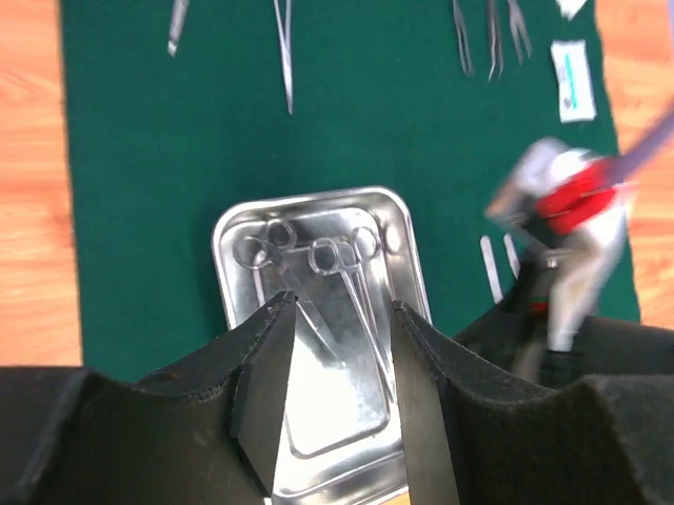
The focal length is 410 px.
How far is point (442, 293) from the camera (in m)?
0.40
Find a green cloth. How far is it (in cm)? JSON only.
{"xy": [191, 136], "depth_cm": 32.1}
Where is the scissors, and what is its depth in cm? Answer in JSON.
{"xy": [348, 262], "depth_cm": 36.4}
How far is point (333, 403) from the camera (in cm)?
34.6
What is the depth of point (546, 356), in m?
0.17
